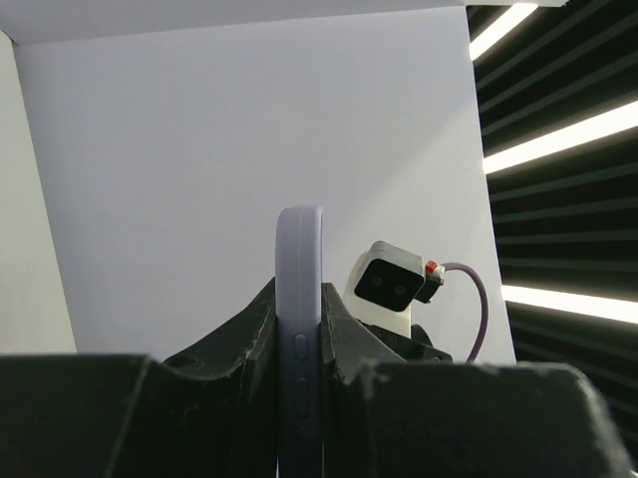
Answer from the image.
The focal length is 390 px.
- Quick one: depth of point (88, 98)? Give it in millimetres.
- 744 mm.
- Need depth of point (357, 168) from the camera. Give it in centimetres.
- 87.2 cm.
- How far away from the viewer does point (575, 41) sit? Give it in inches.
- 77.0 in.
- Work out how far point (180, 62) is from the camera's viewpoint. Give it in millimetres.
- 786 mm.
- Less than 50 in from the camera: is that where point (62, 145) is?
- Yes.
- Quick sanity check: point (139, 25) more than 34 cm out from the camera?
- Yes.
